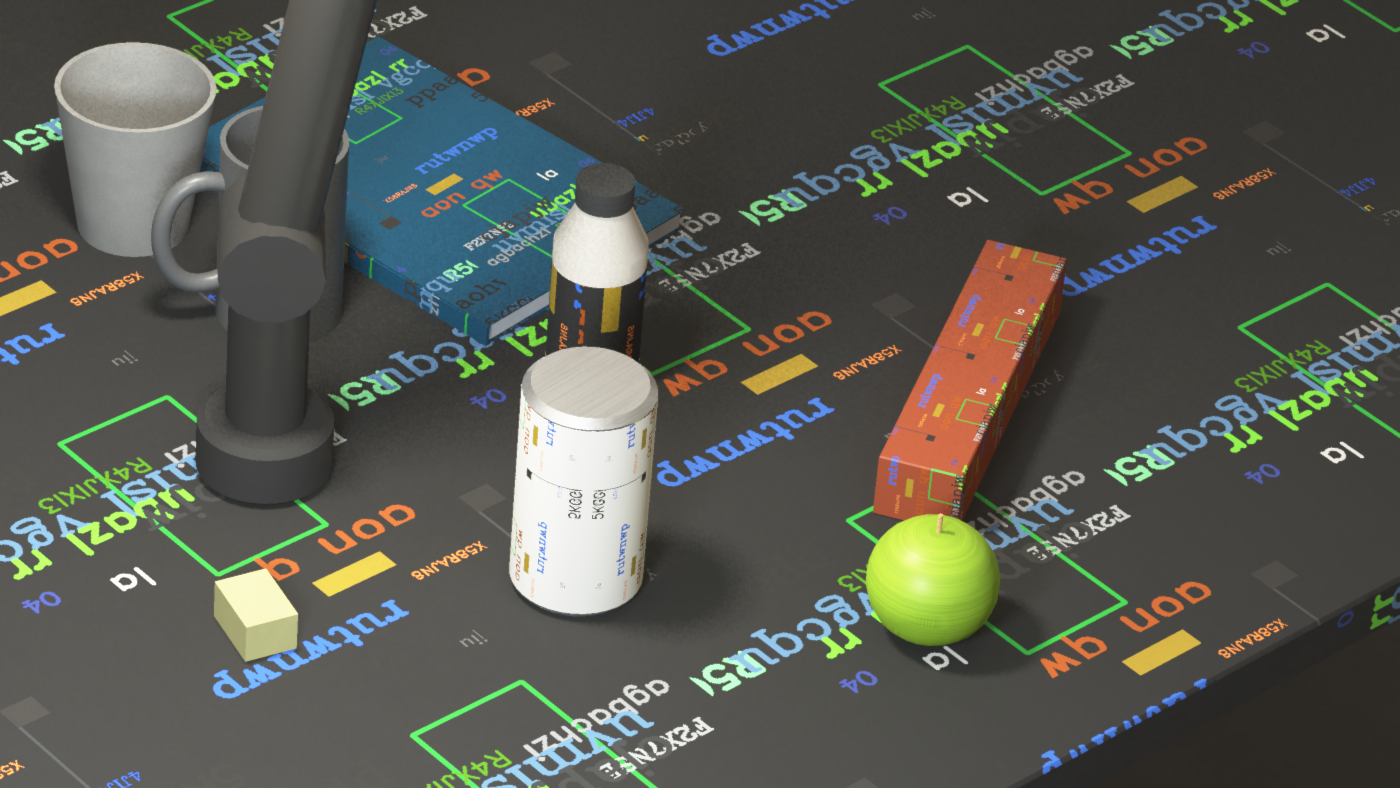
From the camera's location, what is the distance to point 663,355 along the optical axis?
3047 millimetres

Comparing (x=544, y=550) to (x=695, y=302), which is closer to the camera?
(x=544, y=550)

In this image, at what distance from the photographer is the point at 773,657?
2.853m

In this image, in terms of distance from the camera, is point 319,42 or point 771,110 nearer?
point 319,42

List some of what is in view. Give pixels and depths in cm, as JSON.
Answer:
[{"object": "bottle", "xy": [599, 266], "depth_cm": 295.7}, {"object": "can", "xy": [583, 480], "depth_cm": 281.2}]

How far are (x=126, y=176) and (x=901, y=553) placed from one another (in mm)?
485

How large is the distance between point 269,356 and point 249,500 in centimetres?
8.1

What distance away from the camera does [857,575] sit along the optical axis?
9.547 ft

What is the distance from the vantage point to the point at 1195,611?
114.43 inches

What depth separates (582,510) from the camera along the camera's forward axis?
2.823 m

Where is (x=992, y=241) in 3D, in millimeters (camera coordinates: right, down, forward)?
(155, -81, 3088)

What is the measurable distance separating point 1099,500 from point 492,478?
0.309 meters

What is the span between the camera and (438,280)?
3064 mm

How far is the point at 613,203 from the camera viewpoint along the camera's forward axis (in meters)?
2.946

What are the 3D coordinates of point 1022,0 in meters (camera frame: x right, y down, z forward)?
(0.185, -0.226, 3.348)

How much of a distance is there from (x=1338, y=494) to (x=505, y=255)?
45.8cm

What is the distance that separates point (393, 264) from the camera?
3.072m

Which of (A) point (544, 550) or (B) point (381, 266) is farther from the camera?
(B) point (381, 266)
